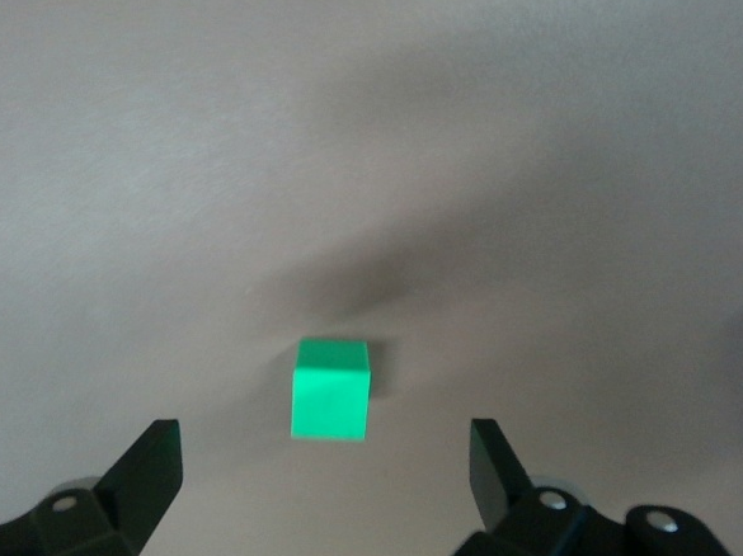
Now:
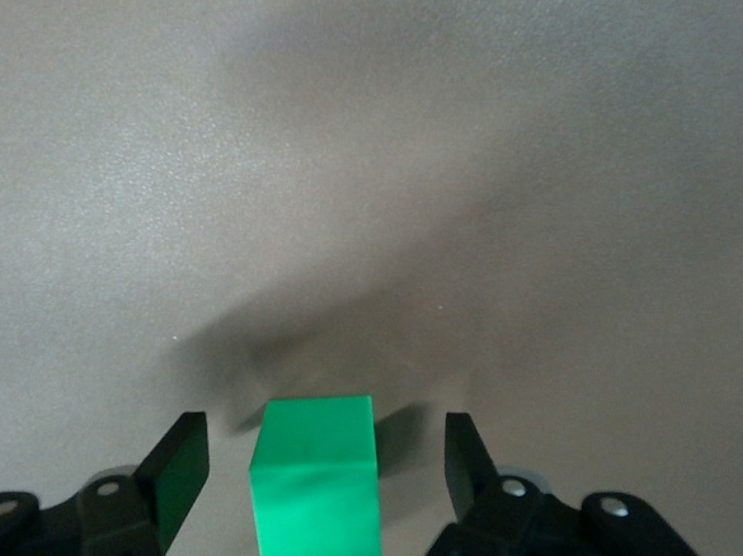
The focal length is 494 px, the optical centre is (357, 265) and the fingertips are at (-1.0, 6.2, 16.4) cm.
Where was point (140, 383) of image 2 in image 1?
[218, 321]
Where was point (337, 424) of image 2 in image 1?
[348, 357]
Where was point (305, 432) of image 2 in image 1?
[327, 359]
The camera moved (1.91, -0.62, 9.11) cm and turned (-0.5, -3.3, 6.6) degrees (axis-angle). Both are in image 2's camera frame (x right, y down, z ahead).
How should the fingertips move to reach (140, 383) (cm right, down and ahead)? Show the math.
In image 1: (218, 321)
Lens distortion: small
Corrected for the turn = (218, 321) rotated by (0.5, 3.3, -6.6) degrees = (255, 330)
Disparity in x = 255 - 140 = 115 px
Pixels from centre = 255 - 357 = -102 px
Depth = (focal length · move right - pixels from centre · move ahead) / disparity = (494 · 1.91 - (-102) · 9.11) / 115 = (943.54 - (-929.22)) / 115 = 1872.76 / 115 = 16.3 cm
Right of the camera = (x - centre x) · depth / focal length = (140 - 357) · 16.3 / 494 = -7.2 cm
Down from the camera = (y - centre y) · depth / focal length = (383 - 265) · 16.3 / 494 = 3.9 cm
From the fingertips = (right, down, depth) - fingertips = (-7.2, 3.9, 16.3) - (-1.0, 6.2, 16.4) = (-6.2, -2.3, -0.1) cm
Between the fingers? no
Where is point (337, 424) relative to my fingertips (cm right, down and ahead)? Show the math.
In image 1: (348, 357)
Lens distortion: small
Corrected for the turn = (348, 357) rotated by (0.5, 3.3, -6.6) degrees = (387, 351)
Disparity in y = 351 - 424 = -73 px
Pixels from centre = 351 - 265 = 86 px
Depth = (focal length · move down - pixels from centre · move ahead) / disparity = (494 · (-0.62) - 86 · 9.11) / (-73) = (-306.28 - 783.46) / (-73) = -1089.74 / (-73) = 14.9 cm
Right of the camera = (x - centre x) · depth / focal length = (337 - 357) · 14.9 / 494 = -0.6 cm
Down from the camera = (y - centre y) · depth / focal length = (424 - 265) · 14.9 / 494 = 4.8 cm
From the fingertips = (right, down, depth) - fingertips = (-0.6, 4.8, 14.9) - (-1.0, 6.2, 16.4) = (0.4, -1.4, -1.5) cm
Between the fingers? maybe
